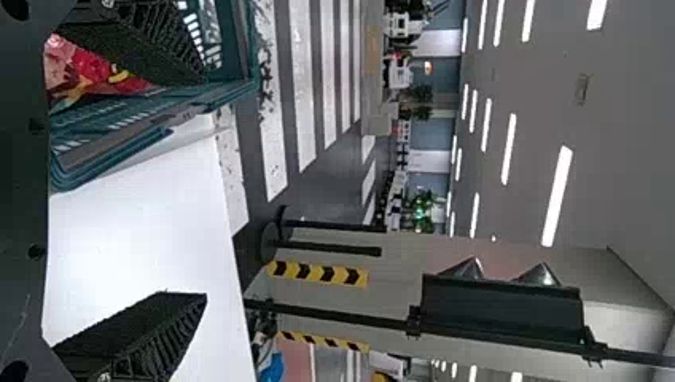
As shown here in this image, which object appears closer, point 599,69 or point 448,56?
point 599,69

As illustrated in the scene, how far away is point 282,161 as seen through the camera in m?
2.907

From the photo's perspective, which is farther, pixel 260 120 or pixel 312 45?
pixel 312 45

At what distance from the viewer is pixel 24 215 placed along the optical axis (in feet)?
0.364

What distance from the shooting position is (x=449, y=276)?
175.6 centimetres

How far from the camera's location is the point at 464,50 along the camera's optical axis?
42.455ft

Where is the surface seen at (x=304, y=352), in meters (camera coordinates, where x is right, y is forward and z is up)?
(-0.366, 3.837, -1.823)

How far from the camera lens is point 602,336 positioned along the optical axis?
2226 millimetres

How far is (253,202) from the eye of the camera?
2454 mm

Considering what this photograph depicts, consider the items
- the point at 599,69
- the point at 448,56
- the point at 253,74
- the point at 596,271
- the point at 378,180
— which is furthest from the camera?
the point at 448,56

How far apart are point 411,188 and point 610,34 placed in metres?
12.269

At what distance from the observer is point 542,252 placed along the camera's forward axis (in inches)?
109.94

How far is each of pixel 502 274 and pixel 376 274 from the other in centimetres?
92.0

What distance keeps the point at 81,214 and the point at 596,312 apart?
275.2 centimetres

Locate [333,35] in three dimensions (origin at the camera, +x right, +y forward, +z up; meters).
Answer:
(-0.051, 4.213, 1.883)

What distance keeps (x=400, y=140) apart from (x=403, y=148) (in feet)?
1.160

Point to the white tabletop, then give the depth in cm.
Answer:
(144, 239), 47.9 cm

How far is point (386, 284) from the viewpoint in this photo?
253.3 cm
